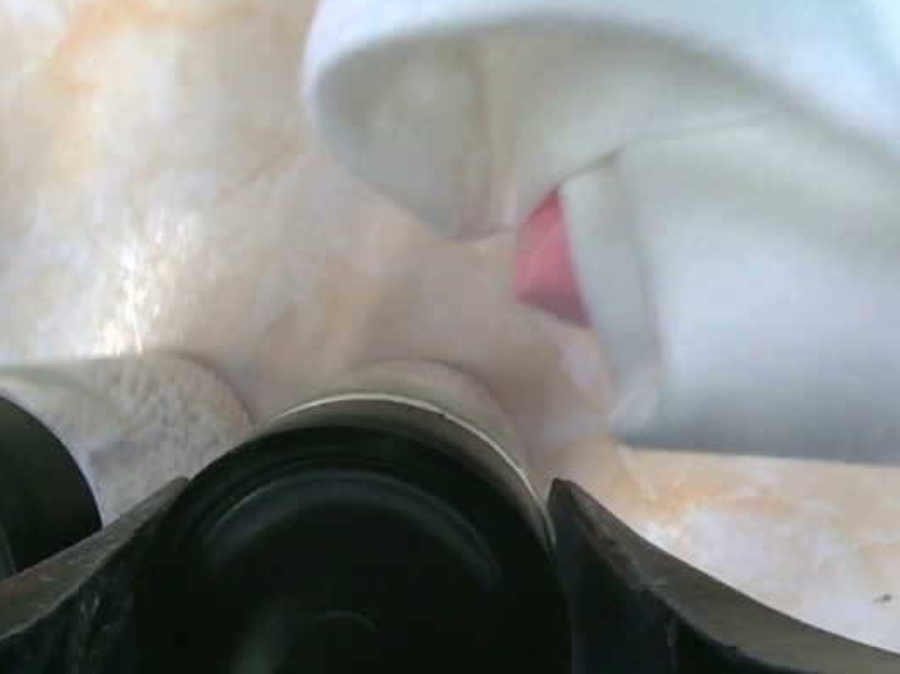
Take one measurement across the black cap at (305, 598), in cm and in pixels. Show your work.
True size ~ 6.1 cm
Edges: (139, 598), (562, 598)
Apparent size = 562 - 139 = 423 px
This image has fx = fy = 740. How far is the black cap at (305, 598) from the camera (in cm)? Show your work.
Depth = focal length * true size / apparent size = 740 * 6.1 / 423 = 10.7 cm
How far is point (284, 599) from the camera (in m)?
0.102
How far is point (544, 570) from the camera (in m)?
0.106
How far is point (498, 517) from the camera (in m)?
0.104
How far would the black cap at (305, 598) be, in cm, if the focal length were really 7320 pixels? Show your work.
Depth = focal length * true size / apparent size = 7320 * 6.1 / 423 = 105.6 cm
